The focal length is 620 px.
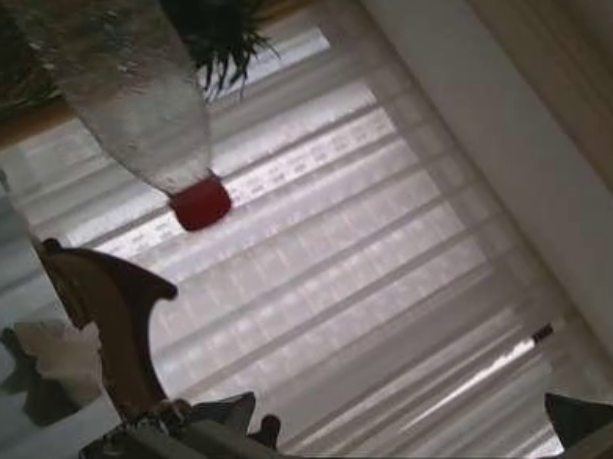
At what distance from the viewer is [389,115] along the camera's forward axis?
88.21 inches

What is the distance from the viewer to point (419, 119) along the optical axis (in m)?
2.23

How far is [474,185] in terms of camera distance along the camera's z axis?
7.041ft

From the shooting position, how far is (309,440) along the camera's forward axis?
5.898 ft

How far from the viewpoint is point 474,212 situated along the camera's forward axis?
6.951 ft
